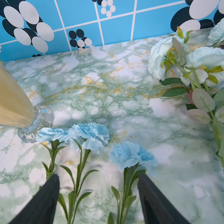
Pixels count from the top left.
What is the remaining forward travel for the fingers to reach the blue flowers seen at (89,135)? Answer in centimeters. Just the number.
Answer: 10.1
L/R offset to the blue flowers seen at (89,135) from the tips? Answer in centimeters. Just the number. Use signs: + is right.
Answer: -1.0
